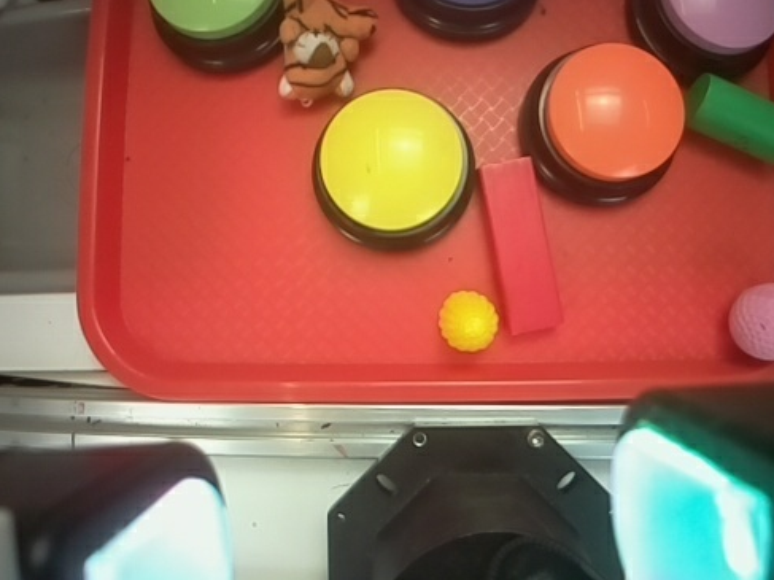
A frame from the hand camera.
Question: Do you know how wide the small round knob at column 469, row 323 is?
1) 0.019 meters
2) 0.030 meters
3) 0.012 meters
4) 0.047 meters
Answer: 2

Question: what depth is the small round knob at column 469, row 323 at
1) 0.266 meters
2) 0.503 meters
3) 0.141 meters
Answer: 1

